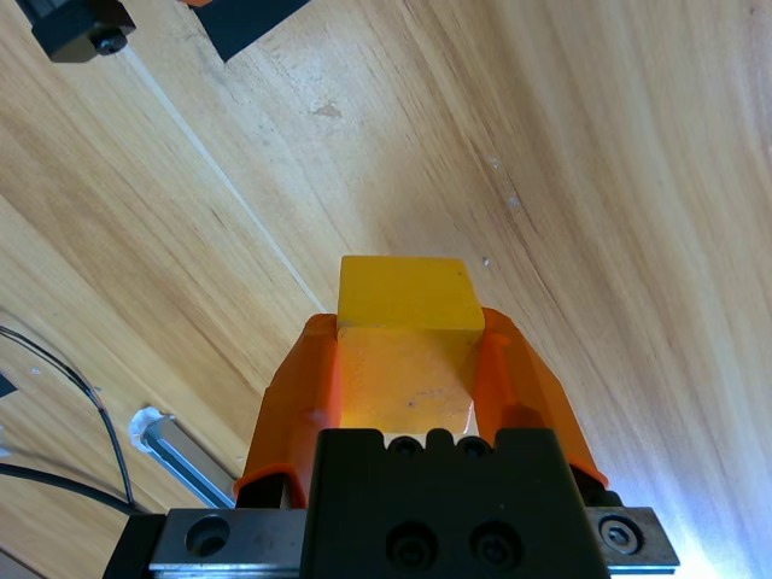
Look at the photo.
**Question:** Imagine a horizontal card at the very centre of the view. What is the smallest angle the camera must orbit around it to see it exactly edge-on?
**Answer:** About 63°

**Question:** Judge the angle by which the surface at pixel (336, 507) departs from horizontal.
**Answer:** About 88°

